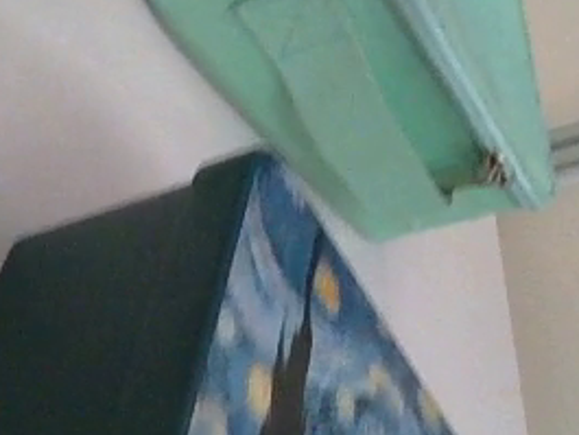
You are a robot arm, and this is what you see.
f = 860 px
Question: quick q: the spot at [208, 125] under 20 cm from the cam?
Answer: nope

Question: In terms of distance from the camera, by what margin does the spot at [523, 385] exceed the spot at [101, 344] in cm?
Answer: around 60.1 cm

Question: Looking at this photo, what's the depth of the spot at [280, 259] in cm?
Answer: around 19.2 cm

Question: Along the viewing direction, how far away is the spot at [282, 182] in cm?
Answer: around 20.1 cm

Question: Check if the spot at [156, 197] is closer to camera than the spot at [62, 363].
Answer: nope

